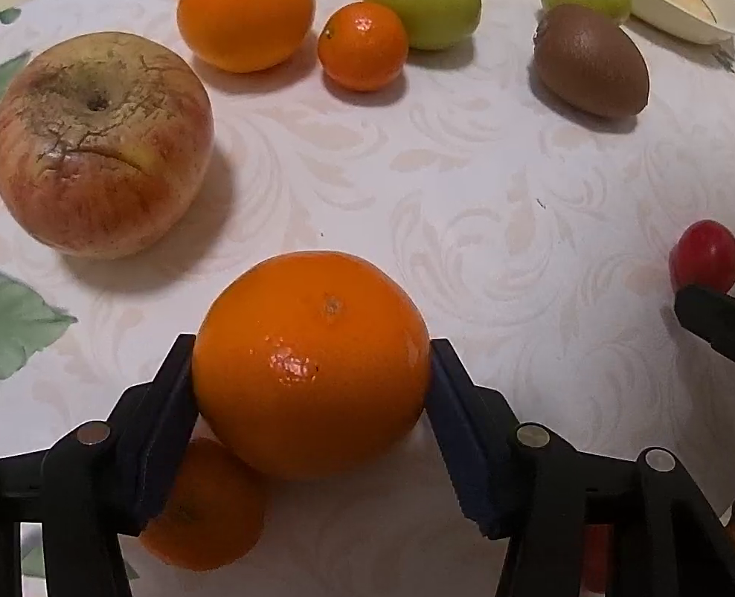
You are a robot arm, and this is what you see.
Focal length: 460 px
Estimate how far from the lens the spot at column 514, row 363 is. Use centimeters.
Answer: Depth: 14.2 cm.
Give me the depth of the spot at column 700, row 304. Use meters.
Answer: It's about 0.133 m away.
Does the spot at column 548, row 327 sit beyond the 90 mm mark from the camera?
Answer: Yes
